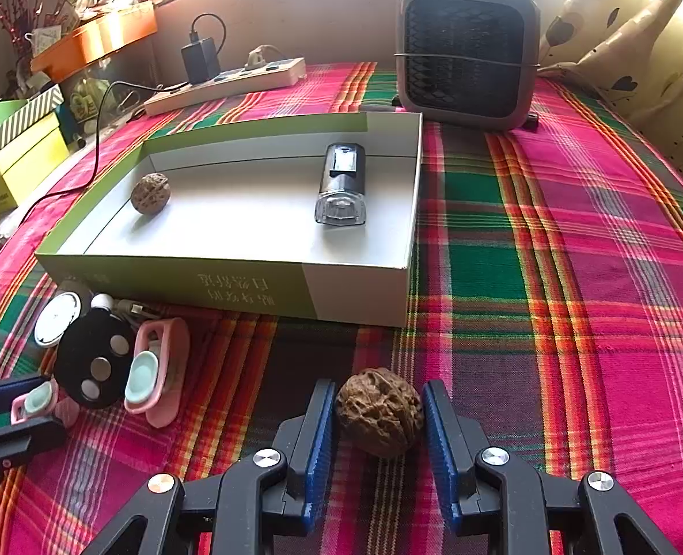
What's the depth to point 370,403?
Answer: 10 centimeters
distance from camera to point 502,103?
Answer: 23 centimeters
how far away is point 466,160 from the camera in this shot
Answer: 23 centimeters
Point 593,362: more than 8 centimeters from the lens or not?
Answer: yes
